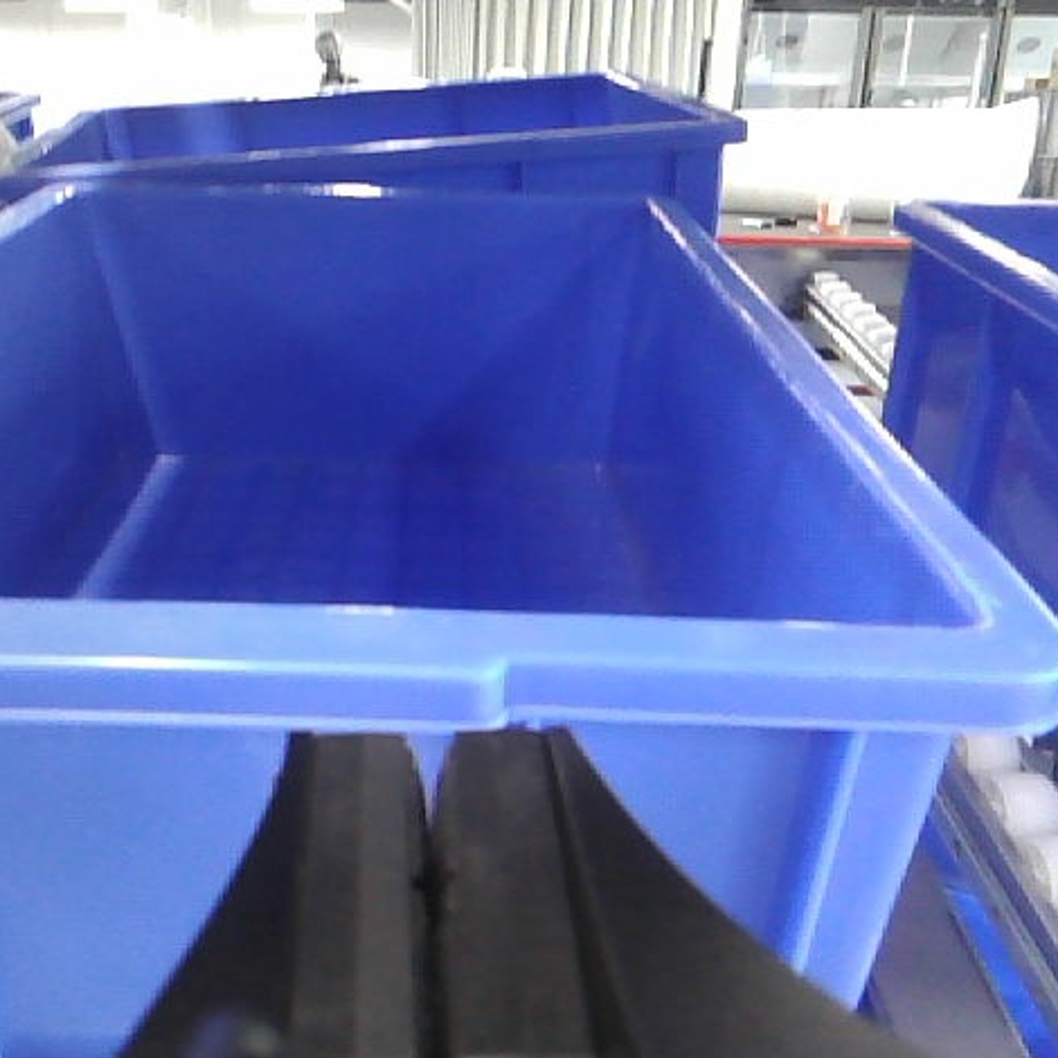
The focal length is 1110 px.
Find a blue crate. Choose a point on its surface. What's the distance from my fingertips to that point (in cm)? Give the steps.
Where the fingertips would meet: at (425, 778), depth ≈ 12.0 cm
Blue crate: at (118, 145), depth ≈ 91.2 cm
Forward = object depth − fingertip depth = 91.2 − 12.0 = 79.2 cm
Right of the fingertips ≈ -25.0 cm
Down from the fingertips ≈ -32.1 cm
Total distance = √(forward² + right² + down²) = √(79.2² + (-25.0)² + (-32.1)²) = 89.0 cm
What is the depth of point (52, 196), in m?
0.61
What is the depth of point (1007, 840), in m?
0.45
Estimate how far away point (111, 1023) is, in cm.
28.6
